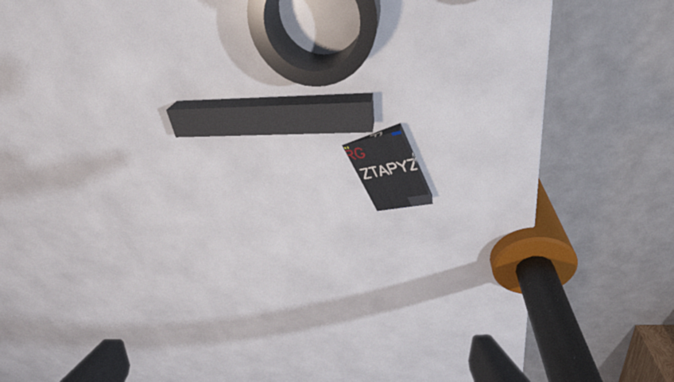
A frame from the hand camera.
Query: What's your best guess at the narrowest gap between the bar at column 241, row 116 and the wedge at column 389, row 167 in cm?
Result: 1.1
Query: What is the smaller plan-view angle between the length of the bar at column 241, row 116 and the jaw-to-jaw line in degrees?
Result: 6
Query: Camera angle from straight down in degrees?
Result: 36
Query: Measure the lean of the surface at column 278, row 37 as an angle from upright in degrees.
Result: 0
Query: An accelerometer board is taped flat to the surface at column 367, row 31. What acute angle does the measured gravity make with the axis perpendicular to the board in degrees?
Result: 0
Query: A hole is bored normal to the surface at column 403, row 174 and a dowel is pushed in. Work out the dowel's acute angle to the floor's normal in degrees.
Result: 15
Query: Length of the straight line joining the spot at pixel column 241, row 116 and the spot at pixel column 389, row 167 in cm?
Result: 15.7
